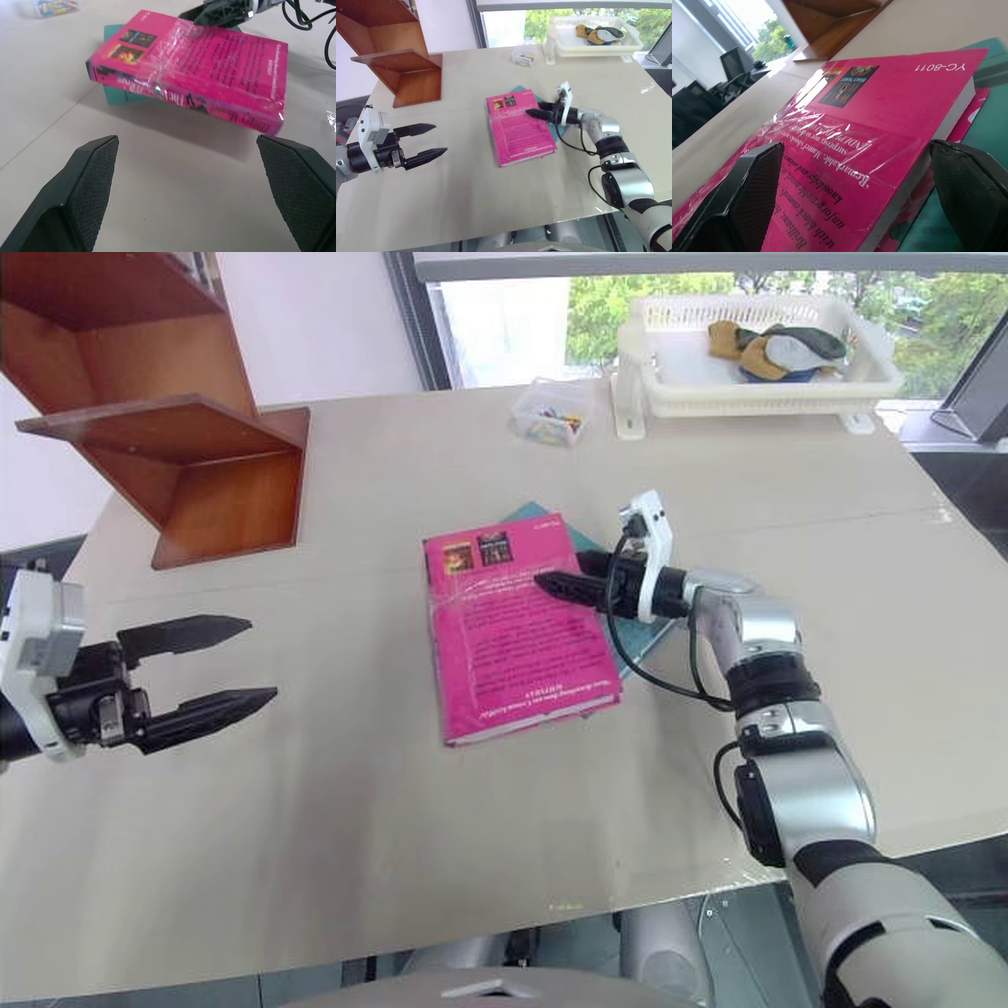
The spot at (698, 209) is how far from the pink cover @ (882, 115)? I need it in mm. Roughly is fine.
Answer:
approx. 96 millimetres
The spot at (828, 158) is how far from the spot at (750, 156)? I need it in mm. Roughly is fine.
Answer:
approx. 54 millimetres
The spot at (933, 204) is how far from the spot at (952, 145)? I need it in mm. Roughly is fine.
Answer:
approx. 34 millimetres
The spot at (870, 216) is how far from the spot at (719, 139)? I need it in mm. Roughly is fine.
Answer:
approx. 401 millimetres
